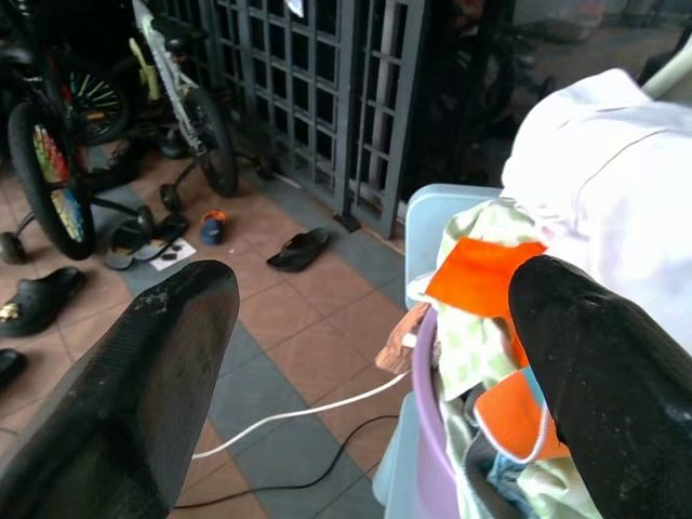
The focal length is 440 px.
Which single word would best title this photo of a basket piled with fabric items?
Laundry
I need to know: is the spot seen at (616, 174) over 94 mm from the camera?
Yes.
Quick one: the surface at (260, 464) nearer the lens than the surface at (334, 229)?
Yes.
So how far away from us is the surface at (115, 291) in this picture? (in millimetres) Reply in plain English.
The surface at (115, 291) is at a depth of 1196 mm.
I'm wondering how far the surface at (115, 291) is from the spot seen at (616, 174). (in millimetres) Reply in plain English.
The vector from the spot seen at (616, 174) to the surface at (115, 291) has a length of 1264 mm.
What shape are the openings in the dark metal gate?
Rectangular
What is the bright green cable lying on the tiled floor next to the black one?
The cable lying next to the black one is white, not bright green.
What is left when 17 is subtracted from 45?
Subtracting 17 from 45 leaves 28.
